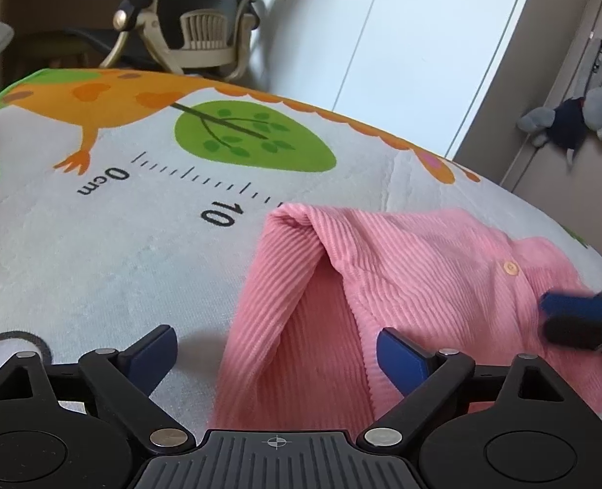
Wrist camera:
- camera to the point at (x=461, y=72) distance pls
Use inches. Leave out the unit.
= 27.7
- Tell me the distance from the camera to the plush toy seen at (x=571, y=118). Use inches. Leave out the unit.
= 32.6
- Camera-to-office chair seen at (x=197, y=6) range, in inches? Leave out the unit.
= 32.8
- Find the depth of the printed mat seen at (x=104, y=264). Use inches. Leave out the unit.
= 7.1
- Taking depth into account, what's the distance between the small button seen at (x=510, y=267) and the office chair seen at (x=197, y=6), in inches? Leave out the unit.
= 39.9
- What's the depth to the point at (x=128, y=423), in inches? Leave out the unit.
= 2.4
